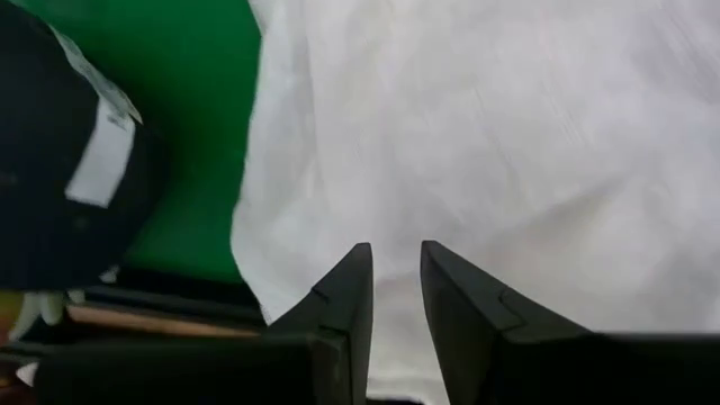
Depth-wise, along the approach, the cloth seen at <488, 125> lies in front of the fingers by 79 millimetres.
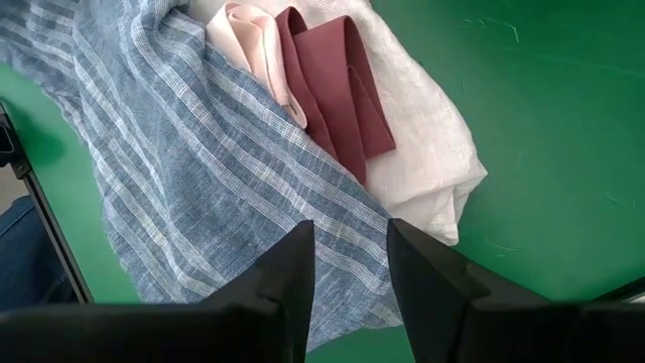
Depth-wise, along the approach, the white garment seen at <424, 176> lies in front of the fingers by 100 millimetres.
